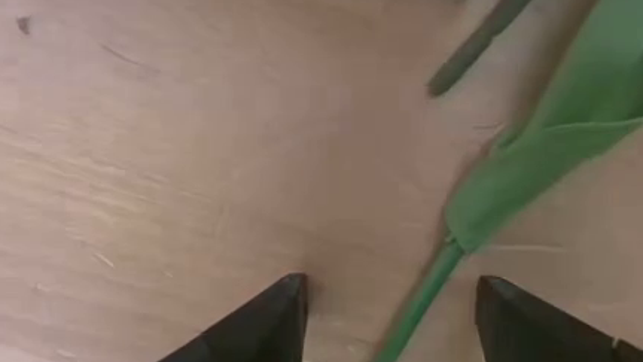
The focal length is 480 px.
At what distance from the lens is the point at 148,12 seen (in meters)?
0.10

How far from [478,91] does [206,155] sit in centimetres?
5.9

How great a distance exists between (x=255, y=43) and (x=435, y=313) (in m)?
0.07

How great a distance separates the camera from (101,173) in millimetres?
108

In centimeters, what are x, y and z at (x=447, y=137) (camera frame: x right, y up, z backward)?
(2.7, 0.9, -10.2)

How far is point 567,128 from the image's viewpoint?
98 mm

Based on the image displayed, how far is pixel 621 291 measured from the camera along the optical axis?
0.336 ft

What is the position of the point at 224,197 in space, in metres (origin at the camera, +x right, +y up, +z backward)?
(-0.021, -0.004, -0.106)

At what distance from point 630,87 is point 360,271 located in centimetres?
6.9

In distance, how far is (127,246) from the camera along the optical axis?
4.29 inches

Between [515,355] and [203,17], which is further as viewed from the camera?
[203,17]

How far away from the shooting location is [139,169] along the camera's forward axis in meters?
0.11

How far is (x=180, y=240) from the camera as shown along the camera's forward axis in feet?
0.35

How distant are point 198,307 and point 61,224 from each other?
3.5cm

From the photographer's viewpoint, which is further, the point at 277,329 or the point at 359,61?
the point at 359,61

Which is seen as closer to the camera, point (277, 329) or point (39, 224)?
point (277, 329)

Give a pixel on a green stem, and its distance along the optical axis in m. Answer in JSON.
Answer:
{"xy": [395, 334], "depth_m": 0.106}

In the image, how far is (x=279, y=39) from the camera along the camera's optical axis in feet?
0.34
